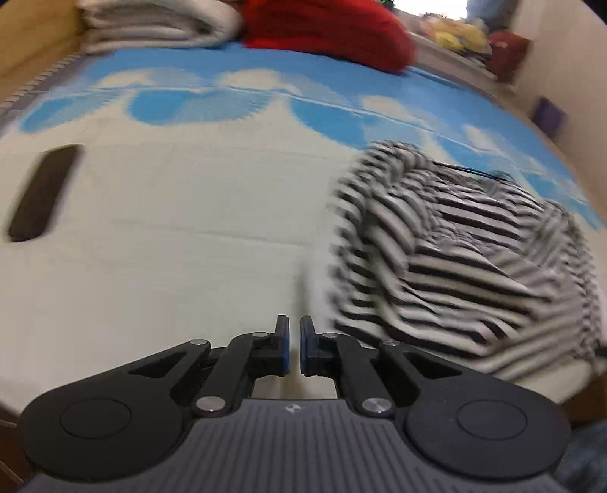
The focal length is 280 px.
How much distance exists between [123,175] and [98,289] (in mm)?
152

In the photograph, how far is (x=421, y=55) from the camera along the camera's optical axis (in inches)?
42.60

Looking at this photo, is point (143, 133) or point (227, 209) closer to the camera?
point (227, 209)

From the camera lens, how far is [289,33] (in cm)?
67.4

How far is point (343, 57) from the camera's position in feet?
2.461

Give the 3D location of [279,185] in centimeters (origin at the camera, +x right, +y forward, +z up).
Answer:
(-2.0, 31.4, 7.7)

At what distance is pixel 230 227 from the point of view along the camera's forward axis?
0.265m

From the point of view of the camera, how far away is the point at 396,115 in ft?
1.769

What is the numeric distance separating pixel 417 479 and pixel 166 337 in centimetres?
19.6

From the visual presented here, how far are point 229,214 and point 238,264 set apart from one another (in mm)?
61

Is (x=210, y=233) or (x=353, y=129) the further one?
(x=353, y=129)

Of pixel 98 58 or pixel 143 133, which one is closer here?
pixel 143 133

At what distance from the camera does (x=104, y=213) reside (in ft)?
0.803

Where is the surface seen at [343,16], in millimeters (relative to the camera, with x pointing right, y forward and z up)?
(137, 617, 702)

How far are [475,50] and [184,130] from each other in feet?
5.605

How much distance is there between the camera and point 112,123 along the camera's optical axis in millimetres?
343

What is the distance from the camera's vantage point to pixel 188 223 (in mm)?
257

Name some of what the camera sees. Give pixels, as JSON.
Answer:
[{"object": "wall", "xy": [561, 45]}, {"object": "black-and-white striped garment", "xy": [462, 258]}]
